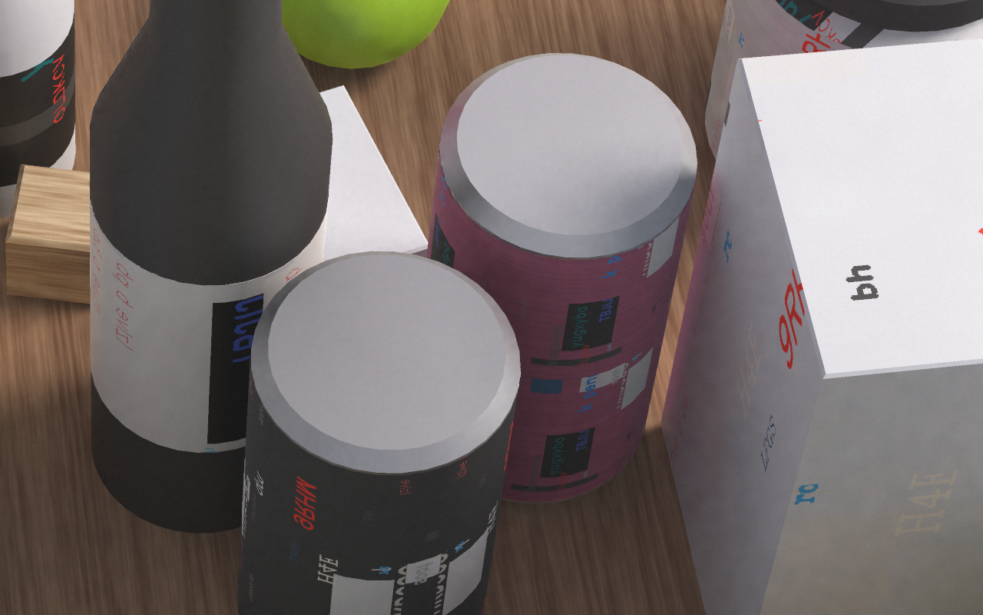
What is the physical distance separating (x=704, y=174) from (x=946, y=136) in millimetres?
200

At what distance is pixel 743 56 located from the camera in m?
1.08

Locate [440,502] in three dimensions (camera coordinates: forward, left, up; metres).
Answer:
(0.934, 0.012, -0.047)

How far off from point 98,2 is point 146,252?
8.67 inches

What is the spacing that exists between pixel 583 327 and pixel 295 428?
0.10 metres

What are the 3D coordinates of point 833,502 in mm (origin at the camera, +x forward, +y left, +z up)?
(937, -84, -48)

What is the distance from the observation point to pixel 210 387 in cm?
98.5

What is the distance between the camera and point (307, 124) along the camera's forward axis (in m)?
0.93

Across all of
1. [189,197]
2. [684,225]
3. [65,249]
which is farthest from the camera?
[65,249]

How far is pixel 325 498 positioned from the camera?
93.2 cm

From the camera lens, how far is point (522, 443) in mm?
1028

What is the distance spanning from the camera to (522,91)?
0.98m

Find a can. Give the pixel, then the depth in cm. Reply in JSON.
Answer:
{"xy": [375, 441], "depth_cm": 91.8}

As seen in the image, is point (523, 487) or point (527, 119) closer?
point (527, 119)

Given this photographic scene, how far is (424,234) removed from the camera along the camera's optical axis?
1.11 metres

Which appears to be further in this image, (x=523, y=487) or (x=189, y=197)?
(x=523, y=487)

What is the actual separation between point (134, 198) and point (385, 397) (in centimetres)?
7.8

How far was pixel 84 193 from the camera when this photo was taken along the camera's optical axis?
107.1 cm
